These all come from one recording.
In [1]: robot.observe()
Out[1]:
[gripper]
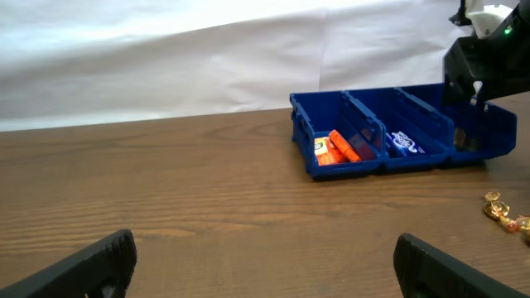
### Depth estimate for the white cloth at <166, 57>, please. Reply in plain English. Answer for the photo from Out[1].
I'd say 21.4 inches.

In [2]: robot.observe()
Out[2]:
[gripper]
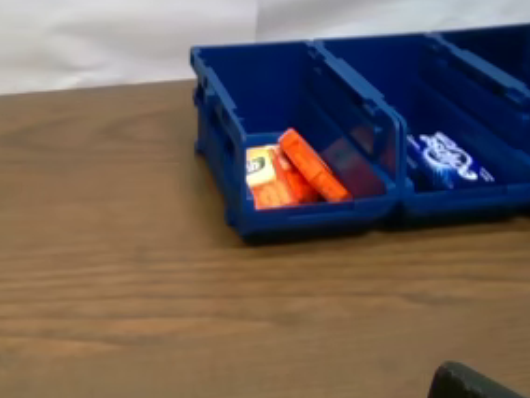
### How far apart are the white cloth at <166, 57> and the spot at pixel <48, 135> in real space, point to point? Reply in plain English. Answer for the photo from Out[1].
Estimated: 11.8 inches.

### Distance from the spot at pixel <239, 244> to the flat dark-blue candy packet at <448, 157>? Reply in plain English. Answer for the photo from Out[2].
roughly 6.3 inches

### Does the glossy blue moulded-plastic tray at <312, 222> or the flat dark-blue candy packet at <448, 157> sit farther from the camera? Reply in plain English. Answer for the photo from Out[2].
My answer is the flat dark-blue candy packet.

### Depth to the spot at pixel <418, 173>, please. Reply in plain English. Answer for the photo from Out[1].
Around 15.7 inches.

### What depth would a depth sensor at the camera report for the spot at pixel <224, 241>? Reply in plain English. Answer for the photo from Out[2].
Close to 15.9 inches.

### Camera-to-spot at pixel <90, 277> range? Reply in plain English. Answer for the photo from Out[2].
Approximately 14.2 inches.

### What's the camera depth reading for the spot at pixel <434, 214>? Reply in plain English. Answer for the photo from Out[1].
The spot at pixel <434, 214> sits about 13.0 inches away.

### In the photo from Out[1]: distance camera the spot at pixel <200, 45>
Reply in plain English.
The depth is 21.2 inches.

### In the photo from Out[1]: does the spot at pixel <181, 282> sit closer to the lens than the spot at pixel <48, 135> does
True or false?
True

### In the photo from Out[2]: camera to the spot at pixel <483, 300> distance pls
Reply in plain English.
It's 15.2 inches away.

